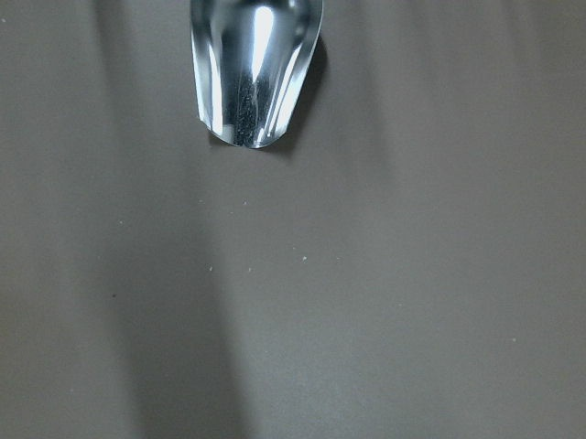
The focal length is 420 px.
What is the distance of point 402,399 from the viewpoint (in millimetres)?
348

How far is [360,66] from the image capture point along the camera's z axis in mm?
343

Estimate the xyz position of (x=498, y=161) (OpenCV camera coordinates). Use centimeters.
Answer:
(16.7, -4.6, 34.5)

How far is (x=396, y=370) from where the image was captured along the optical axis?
13.68 inches

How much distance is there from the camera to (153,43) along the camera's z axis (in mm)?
342

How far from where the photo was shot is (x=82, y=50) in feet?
1.122

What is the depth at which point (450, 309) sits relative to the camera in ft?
1.138

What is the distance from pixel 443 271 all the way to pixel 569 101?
17.3cm

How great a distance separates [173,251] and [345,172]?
0.154 m

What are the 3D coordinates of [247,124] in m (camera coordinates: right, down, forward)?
(-0.037, -0.074, 0.334)

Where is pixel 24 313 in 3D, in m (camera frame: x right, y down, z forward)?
(-0.220, 0.078, 0.344)

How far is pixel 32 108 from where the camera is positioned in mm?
342

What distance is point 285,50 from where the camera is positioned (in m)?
0.328

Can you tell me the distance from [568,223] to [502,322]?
0.320 ft

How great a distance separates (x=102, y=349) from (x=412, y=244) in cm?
26.8

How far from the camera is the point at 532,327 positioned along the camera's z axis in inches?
13.68

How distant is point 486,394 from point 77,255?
1.162ft

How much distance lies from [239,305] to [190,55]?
0.208 metres
